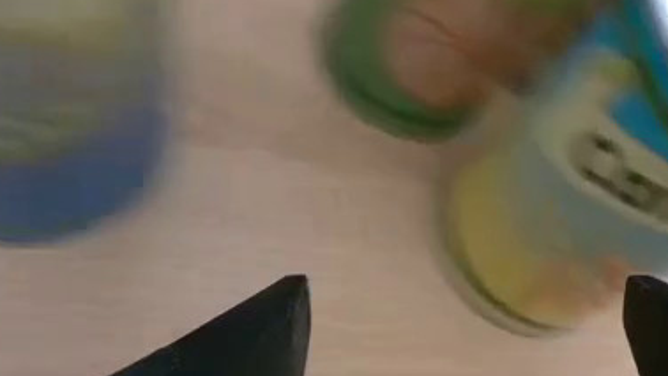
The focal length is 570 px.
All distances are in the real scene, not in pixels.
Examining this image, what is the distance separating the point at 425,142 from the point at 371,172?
0.03 metres

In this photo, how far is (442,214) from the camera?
18.2 centimetres

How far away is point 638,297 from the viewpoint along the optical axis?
9.5cm

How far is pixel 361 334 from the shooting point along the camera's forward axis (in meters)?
0.16

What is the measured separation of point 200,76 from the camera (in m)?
0.18

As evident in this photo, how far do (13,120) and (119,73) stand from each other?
3.0cm

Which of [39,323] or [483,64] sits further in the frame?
[483,64]

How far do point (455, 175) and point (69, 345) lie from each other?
119 mm

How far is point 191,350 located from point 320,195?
0.10 meters

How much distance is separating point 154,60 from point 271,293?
0.11 metres

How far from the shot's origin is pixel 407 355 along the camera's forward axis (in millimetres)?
157

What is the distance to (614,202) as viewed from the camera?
11.5cm

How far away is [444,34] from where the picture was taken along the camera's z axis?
0.16 m

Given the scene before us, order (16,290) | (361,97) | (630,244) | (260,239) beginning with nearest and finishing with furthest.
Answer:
(630,244), (16,290), (260,239), (361,97)

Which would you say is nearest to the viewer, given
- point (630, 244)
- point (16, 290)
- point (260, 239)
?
point (630, 244)

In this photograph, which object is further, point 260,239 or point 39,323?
point 260,239

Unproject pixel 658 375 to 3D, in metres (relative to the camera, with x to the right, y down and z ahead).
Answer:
(0.053, 0.031, 0.087)

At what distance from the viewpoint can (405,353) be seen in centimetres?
15.7

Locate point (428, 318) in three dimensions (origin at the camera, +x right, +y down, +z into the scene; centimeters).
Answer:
(2.8, 3.8, 16.4)

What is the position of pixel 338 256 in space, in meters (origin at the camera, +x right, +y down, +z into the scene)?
(0.002, 0.020, 0.166)

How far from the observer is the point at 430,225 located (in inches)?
7.06

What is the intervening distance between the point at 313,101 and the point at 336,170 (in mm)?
26

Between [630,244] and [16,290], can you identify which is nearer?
[630,244]
